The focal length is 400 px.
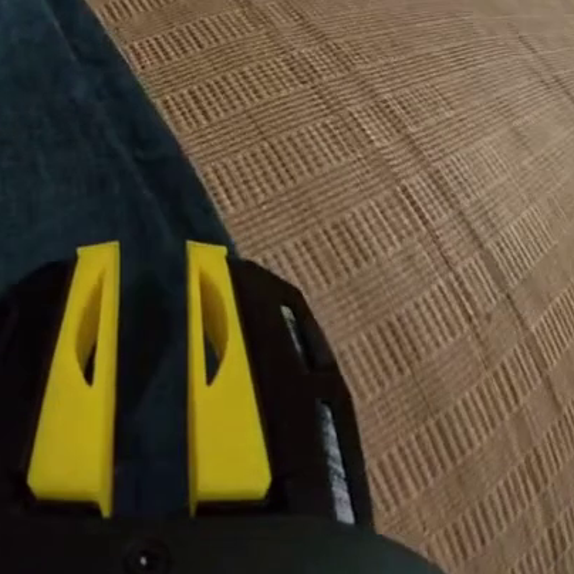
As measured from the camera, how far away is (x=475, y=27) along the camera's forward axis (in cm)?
42.7

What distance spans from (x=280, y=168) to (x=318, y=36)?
0.164 m

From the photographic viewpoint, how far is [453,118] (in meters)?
0.348

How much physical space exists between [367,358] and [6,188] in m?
0.255

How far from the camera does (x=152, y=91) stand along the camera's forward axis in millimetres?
265

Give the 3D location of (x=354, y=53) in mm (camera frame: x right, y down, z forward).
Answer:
(75, -211, 339)

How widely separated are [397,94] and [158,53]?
0.697 feet

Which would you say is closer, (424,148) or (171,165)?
(171,165)

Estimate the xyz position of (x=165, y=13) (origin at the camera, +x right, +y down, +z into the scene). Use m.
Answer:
(-0.096, -0.248, 0.297)

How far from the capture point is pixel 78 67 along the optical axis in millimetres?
248

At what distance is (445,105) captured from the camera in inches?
13.81

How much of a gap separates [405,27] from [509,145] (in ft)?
0.535

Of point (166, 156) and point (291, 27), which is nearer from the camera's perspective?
point (166, 156)

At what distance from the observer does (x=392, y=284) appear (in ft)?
0.899

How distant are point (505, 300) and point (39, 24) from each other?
448 mm

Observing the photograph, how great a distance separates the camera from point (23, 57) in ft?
0.770

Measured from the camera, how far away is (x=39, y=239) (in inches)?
7.95

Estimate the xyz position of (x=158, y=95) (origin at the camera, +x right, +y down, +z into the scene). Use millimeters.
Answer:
(-91, -144, 266)

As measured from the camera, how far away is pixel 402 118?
327mm

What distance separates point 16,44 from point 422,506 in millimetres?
459
